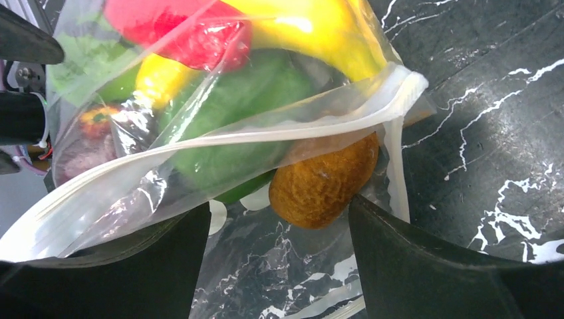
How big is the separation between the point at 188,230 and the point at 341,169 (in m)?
0.071

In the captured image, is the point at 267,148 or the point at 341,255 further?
the point at 341,255

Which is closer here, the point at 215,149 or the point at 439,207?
the point at 215,149

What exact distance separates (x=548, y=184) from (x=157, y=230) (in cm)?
16.9

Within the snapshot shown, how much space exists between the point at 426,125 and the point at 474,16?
0.056 meters

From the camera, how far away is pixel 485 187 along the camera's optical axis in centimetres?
14.4

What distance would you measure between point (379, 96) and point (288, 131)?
4.2cm

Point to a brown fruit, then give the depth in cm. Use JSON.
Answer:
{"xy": [326, 183], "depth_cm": 13.4}

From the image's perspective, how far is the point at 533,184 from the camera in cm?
13.4

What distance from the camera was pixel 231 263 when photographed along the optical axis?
0.235 metres

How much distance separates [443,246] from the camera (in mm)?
82

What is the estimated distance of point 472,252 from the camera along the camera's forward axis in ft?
0.250

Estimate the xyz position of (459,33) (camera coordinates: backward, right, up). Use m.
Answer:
(-0.143, 0.089, 0.065)

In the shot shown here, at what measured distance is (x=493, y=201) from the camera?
0.143m

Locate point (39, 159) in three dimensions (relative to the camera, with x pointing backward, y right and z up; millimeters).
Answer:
(-391, -333, 4)

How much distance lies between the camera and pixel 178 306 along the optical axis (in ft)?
0.342

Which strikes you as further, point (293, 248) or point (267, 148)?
point (293, 248)

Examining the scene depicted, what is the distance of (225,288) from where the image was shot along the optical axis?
0.241 metres
